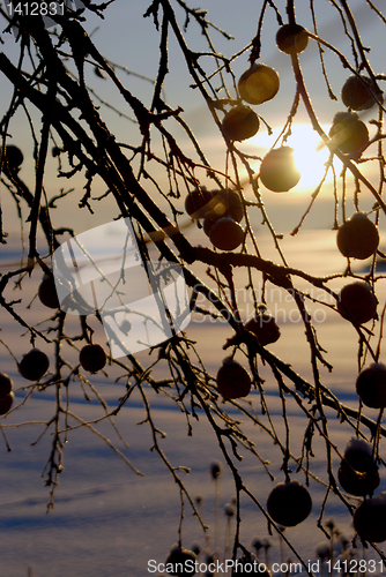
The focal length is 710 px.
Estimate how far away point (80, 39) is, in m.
0.89
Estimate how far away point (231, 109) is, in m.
0.83
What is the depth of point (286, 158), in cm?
79.3
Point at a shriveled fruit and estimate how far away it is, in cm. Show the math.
Location: (358, 469)
Edges: (356, 439), (361, 495)
Apparent size = √((361 - 356)² + (495 - 439)²) = 56 px
Actual size ≈ 6.5 cm
Depth = focal length · actual size / apparent size = 710 · 6.5 / 56 = 82.4 cm
